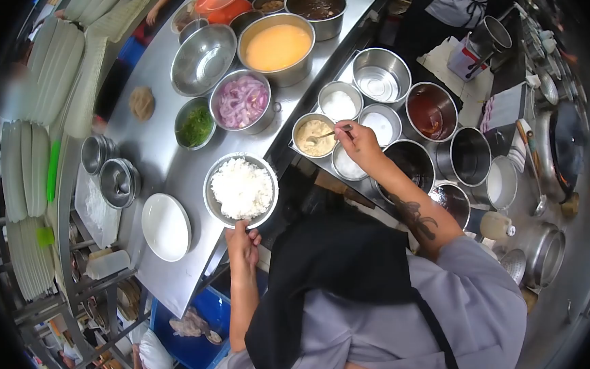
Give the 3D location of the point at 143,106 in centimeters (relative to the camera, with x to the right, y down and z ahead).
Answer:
(-56.0, -28.2, 58.5)

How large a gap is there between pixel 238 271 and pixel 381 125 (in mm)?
549

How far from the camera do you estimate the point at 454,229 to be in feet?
1.069

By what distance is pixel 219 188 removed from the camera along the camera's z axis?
471 millimetres

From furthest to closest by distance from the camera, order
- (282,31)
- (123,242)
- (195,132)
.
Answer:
(123,242) > (195,132) > (282,31)

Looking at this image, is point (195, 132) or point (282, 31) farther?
point (195, 132)

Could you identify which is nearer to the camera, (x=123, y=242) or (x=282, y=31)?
(x=282, y=31)

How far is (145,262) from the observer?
656mm

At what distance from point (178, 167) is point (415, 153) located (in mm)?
742

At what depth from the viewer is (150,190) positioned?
2.061 feet

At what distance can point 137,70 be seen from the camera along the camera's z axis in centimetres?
62.8

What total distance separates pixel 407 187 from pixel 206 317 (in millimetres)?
1877

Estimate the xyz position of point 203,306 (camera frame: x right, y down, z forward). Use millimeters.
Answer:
(-743, 980, 1379)

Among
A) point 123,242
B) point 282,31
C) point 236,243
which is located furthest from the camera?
point 123,242

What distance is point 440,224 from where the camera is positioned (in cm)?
33.7

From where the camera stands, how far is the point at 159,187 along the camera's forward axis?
61.9cm

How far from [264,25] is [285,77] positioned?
0.170 meters

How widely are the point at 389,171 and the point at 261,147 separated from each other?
1.127 feet

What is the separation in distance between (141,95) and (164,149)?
25.6 centimetres

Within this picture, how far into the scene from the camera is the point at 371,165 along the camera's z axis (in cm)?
39.0

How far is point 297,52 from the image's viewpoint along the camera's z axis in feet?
1.577

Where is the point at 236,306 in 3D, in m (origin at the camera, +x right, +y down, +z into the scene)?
(-0.129, 0.265, 0.388)
